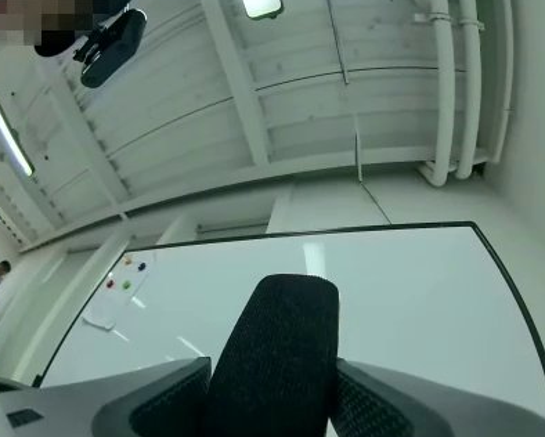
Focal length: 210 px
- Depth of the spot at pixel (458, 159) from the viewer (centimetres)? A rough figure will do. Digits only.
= 110
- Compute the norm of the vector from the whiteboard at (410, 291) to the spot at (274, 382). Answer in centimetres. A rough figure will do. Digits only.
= 38
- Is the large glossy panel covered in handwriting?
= No, it appears largely blank.
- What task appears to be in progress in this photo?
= The gripper appears to be holding a dark block in front of a whiteboard, possibly in order to wipe it.
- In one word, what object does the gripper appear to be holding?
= Eraser
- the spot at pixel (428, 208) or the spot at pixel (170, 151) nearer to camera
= spot at pixel (428, 208)
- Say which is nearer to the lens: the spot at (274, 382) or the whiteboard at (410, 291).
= spot at (274, 382)
